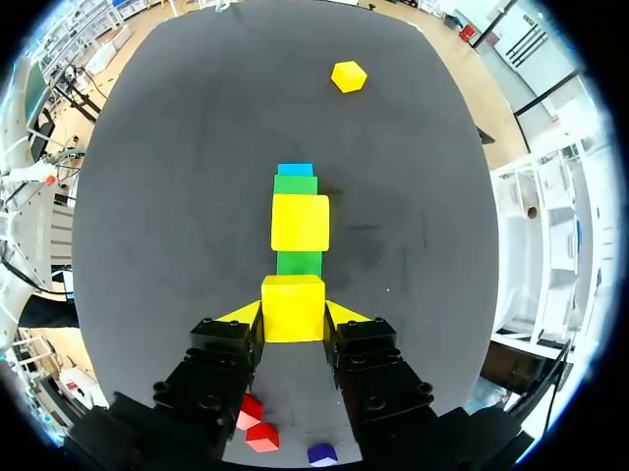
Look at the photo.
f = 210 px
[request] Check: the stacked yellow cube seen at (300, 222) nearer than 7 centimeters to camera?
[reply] no
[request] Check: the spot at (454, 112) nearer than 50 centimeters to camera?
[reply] yes
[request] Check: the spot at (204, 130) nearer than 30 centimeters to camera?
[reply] yes
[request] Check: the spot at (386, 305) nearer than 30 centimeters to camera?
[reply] yes
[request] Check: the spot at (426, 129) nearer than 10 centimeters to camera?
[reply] no
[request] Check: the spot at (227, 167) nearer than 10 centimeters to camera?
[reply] no
